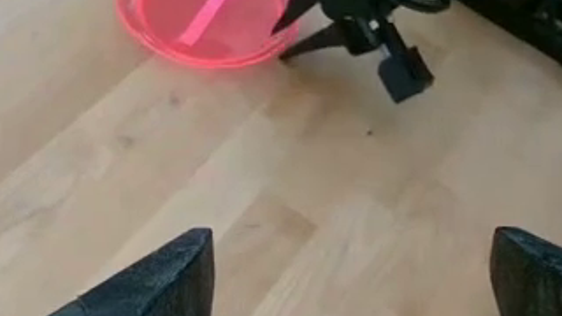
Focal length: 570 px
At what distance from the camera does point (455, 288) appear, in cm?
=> 39.3 cm.
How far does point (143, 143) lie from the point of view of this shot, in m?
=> 0.417 m.
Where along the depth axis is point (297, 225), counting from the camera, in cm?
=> 40.1 cm.
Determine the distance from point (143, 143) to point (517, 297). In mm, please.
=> 354 mm.
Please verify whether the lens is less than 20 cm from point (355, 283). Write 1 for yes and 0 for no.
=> 0
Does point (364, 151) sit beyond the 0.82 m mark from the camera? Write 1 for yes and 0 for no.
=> 0
